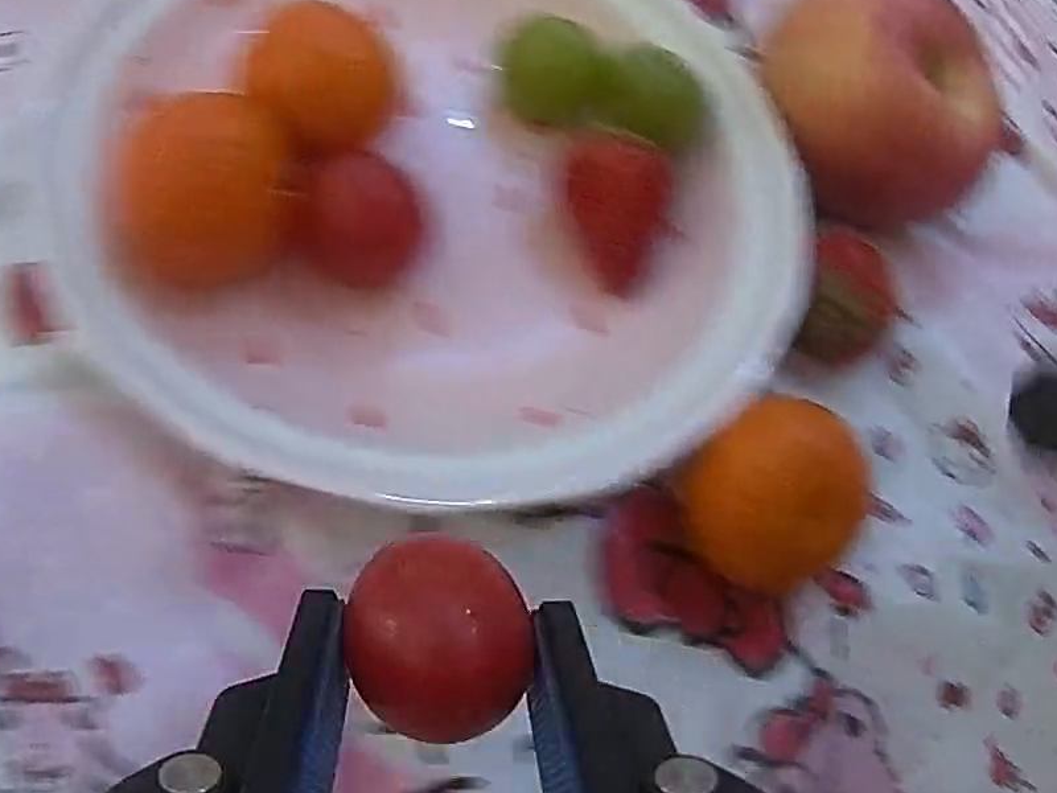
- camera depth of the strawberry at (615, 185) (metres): 0.190
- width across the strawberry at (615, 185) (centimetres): 2.6
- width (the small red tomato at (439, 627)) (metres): 0.025
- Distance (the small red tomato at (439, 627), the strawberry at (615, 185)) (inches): 5.1
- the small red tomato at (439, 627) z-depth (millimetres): 100
